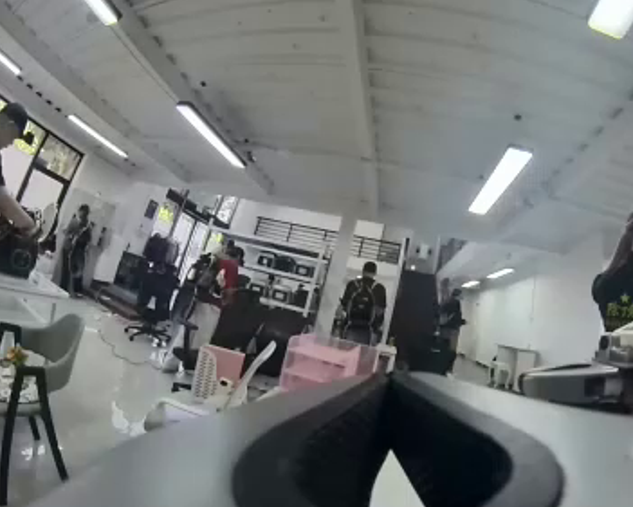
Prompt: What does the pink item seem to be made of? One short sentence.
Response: It seems to be made of plastic.

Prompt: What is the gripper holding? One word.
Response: Nothing

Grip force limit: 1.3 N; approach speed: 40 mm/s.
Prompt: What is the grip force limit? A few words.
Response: 1.3 N

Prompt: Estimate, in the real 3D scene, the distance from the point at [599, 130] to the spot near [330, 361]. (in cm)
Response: Approximately 259 cm.

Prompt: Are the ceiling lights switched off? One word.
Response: No

